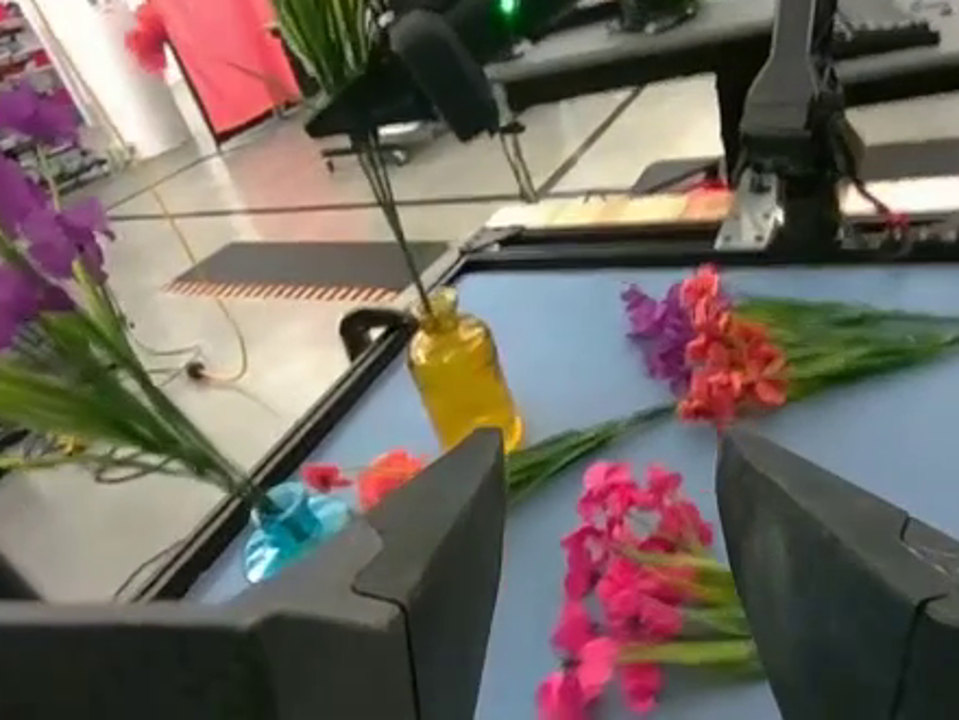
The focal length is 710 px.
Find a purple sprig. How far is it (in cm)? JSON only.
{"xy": [661, 326], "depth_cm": 58.6}
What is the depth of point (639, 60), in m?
0.972
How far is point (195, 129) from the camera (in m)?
5.425
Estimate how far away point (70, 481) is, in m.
2.239
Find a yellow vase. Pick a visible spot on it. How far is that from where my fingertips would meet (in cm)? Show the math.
Where the fingertips would meet: pixel (614, 457), depth ≈ 11.0 cm
Yellow vase: pixel (452, 358), depth ≈ 48.3 cm
Forward = object depth - fingertip depth = 48.3 - 11.0 = 37.3 cm
Right of the fingertips ≈ -7.6 cm
Down from the fingertips ≈ -0.2 cm
Straight-line distance = sqrt(forward^2 + right^2 + down^2) = sqrt(37.3^2 + (-7.6)^2 + (-0.2)^2) = 38.1 cm
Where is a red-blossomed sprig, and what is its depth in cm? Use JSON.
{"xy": [646, 577], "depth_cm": 36.5}
